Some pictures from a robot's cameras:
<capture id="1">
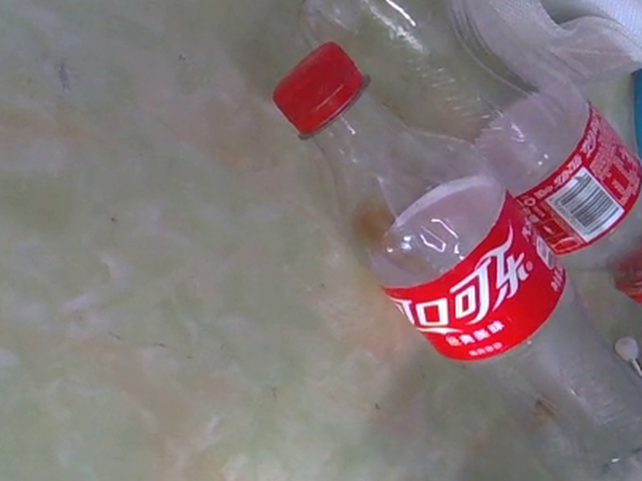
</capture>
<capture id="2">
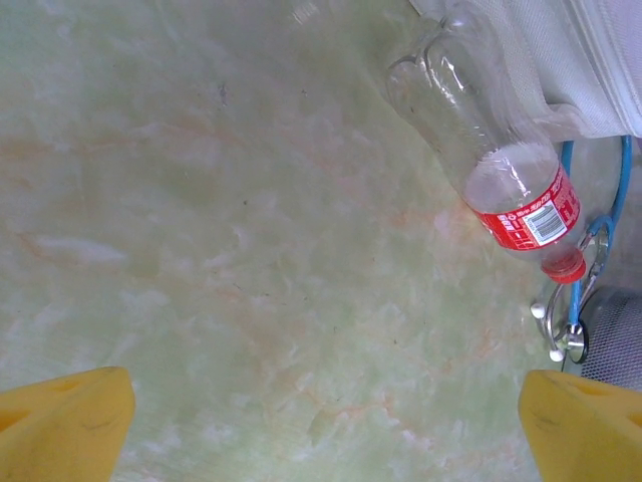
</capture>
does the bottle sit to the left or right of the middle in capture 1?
right

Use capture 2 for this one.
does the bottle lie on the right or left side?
right

